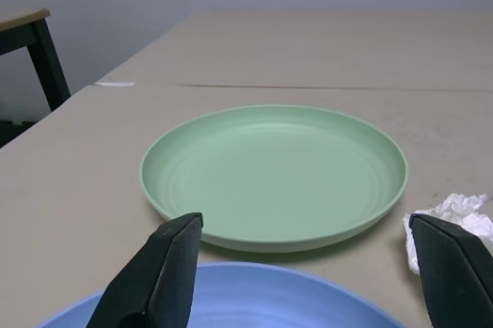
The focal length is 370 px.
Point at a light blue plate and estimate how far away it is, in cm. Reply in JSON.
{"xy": [249, 306], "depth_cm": 19.0}
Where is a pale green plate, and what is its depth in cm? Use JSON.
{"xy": [281, 179], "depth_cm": 30.2}
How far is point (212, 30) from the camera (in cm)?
85.5
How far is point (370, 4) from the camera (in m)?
0.98
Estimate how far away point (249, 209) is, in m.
0.27
